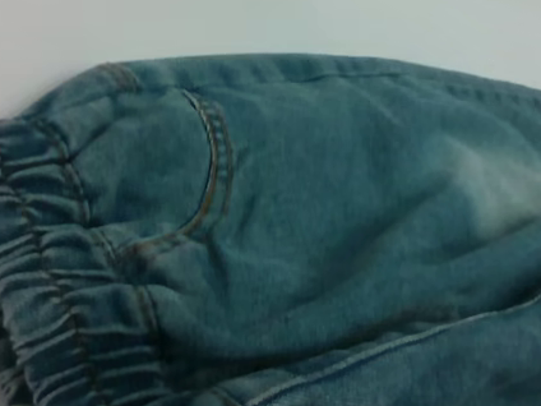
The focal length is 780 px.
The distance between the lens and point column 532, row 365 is 30.4 cm.
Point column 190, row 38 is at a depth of 36.7 cm.
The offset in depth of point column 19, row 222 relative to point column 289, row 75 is -15.4 cm.
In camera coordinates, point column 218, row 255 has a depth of 26.9 cm.
